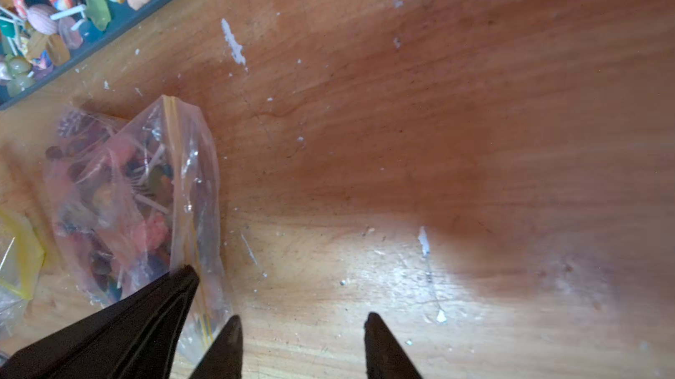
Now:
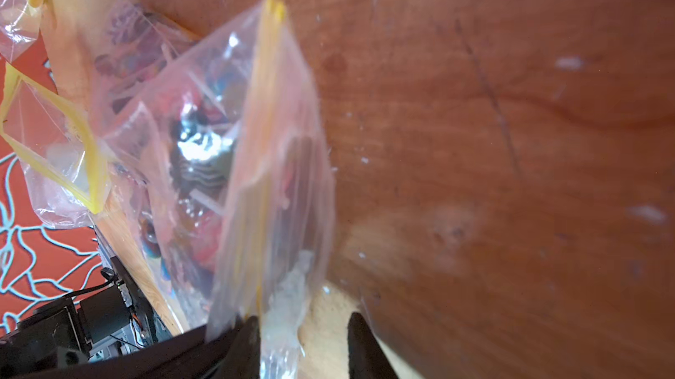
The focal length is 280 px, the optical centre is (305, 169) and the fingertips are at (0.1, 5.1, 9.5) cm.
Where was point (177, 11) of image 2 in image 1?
[112, 109]
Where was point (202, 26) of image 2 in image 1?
[130, 114]
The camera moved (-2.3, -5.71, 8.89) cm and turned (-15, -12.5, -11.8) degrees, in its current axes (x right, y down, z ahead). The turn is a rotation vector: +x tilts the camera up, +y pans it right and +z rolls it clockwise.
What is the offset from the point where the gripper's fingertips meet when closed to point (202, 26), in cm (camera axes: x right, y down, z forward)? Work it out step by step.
Match in image 1: (130, 114)
Lens distortion: small, but non-square pixels can throw off triangulation
Depth by eye ~ 13.3 cm
Right of the camera ~ -4.9 cm
Down from the camera ~ -6.4 cm
Offset = (right, down, depth) - fingertips = (-4.9, -6.4, 13.3) - (0.1, 5.1, 9.5) = (-5.0, -11.5, 3.8) cm
Is that point where the fingertips would close? no
